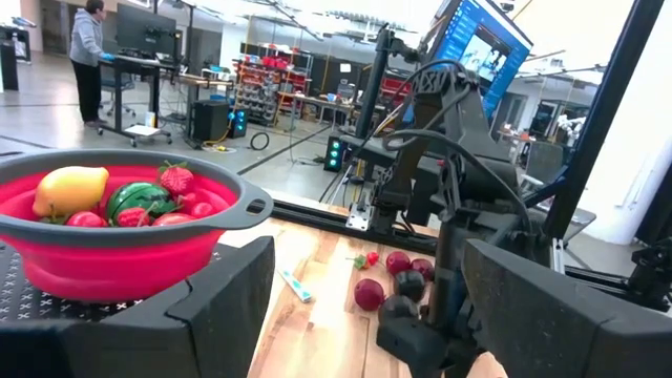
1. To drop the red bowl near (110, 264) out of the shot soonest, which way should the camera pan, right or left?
right
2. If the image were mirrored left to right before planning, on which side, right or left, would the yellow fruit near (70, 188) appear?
right
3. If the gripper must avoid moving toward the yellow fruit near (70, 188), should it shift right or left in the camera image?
right
